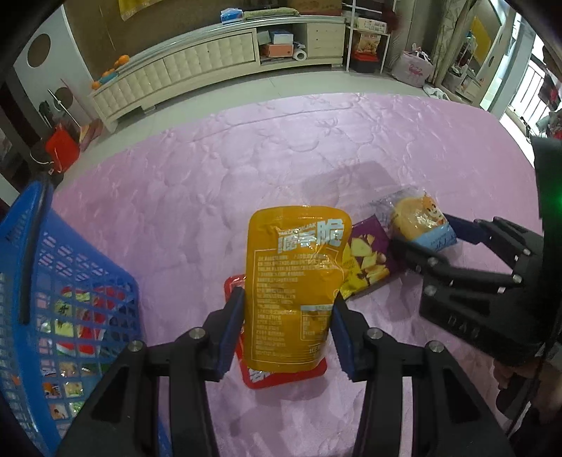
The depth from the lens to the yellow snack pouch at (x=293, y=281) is 4 in.
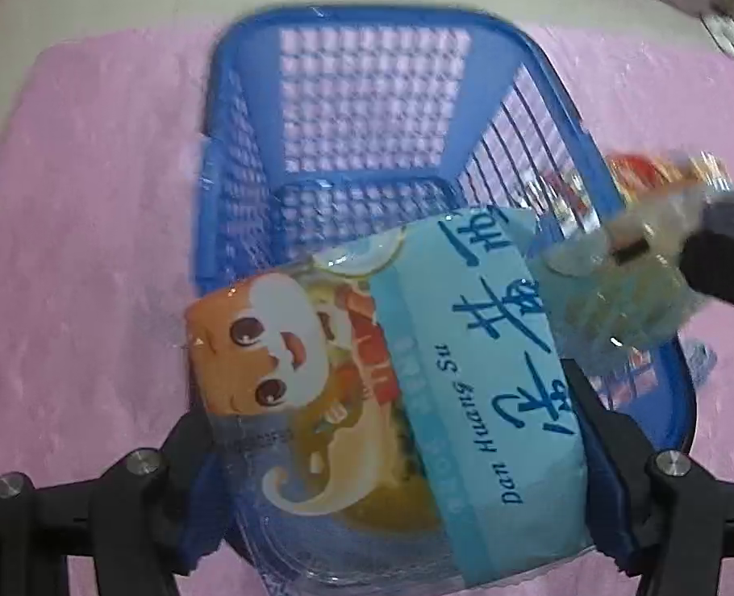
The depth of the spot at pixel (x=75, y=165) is 14 in.
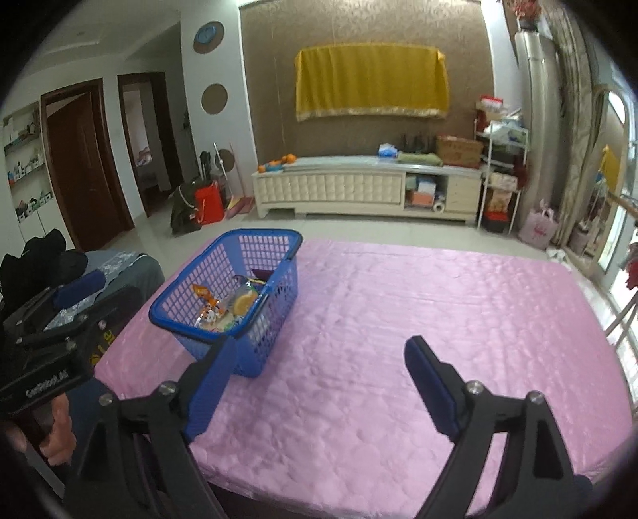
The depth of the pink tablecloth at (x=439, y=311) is 16 in.
